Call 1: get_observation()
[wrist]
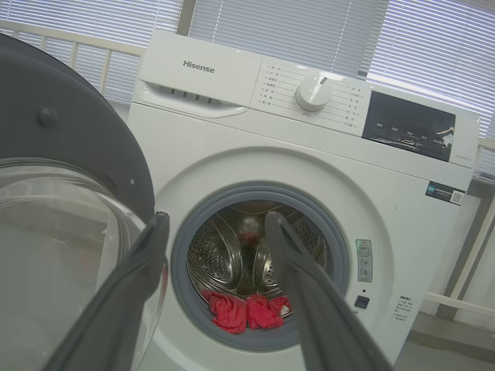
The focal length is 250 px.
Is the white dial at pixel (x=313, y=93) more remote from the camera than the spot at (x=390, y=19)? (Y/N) N
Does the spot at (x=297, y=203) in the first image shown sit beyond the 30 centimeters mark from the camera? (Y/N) Y
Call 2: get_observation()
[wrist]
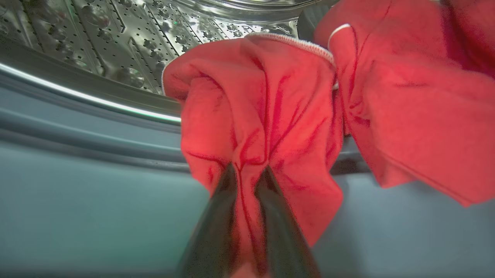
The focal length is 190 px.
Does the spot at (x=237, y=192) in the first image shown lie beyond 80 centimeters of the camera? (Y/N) N
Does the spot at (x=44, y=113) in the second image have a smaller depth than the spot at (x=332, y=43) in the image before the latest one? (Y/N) Y
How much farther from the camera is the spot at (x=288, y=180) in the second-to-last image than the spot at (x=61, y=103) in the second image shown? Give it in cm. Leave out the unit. 35
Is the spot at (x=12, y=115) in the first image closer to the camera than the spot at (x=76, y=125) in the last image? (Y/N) N
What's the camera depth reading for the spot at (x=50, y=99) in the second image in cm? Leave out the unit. 10
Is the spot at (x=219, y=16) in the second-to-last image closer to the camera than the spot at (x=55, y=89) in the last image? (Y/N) N
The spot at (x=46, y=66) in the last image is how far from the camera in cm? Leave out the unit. 11
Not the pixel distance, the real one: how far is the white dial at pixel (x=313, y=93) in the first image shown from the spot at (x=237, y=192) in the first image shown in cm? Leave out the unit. 20
